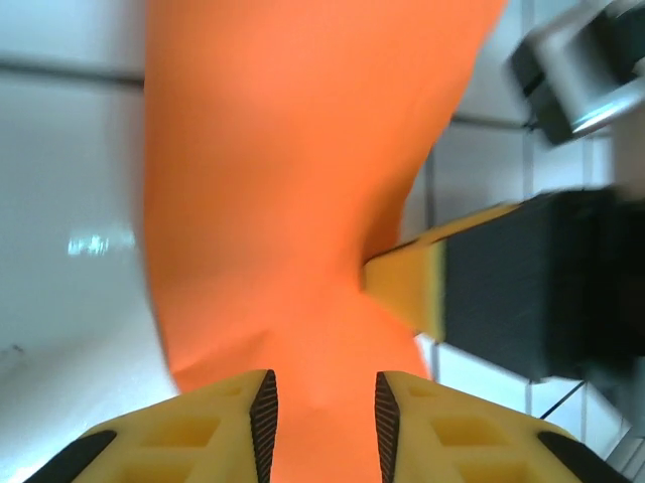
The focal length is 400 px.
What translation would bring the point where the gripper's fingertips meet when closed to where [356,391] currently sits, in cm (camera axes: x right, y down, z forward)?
(1.3, 2.7, 7.0)

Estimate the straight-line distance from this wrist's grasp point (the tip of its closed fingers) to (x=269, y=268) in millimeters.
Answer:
52

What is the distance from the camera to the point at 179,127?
0.114 meters

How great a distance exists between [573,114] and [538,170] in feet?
0.424

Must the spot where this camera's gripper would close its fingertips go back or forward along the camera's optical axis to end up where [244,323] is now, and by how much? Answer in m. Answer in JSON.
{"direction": "forward", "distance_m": 0.037}

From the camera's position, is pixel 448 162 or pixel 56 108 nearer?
pixel 56 108

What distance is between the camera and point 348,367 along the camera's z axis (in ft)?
0.525

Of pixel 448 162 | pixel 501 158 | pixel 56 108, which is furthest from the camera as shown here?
pixel 501 158

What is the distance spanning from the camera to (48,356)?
98 millimetres

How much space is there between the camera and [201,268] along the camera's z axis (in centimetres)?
12.0

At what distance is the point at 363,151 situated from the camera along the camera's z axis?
15.8cm

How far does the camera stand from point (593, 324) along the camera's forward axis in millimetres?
128

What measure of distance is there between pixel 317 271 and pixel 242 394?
0.074 metres

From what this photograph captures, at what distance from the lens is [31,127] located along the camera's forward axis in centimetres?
9.4

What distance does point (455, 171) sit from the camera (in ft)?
0.655

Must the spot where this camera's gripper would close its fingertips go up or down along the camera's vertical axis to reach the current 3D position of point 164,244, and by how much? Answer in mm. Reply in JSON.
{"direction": "up", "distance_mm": 34}

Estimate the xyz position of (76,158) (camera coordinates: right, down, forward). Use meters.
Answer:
(-0.062, -0.022, 0.100)

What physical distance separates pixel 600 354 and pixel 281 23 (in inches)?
5.88

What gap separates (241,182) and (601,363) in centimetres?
12.7

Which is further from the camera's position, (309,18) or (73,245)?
(309,18)

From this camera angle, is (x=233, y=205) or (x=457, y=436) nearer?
(x=457, y=436)

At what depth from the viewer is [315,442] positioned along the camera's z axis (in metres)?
0.152

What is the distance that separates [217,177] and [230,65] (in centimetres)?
3.5

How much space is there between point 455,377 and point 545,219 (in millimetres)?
118

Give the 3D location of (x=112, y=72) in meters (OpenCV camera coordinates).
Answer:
(-0.055, -0.045, 0.104)

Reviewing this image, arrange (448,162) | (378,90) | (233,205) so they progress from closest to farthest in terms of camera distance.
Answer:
(233,205) < (378,90) < (448,162)

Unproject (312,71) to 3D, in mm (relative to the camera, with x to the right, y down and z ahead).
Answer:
(-3, -61, 142)
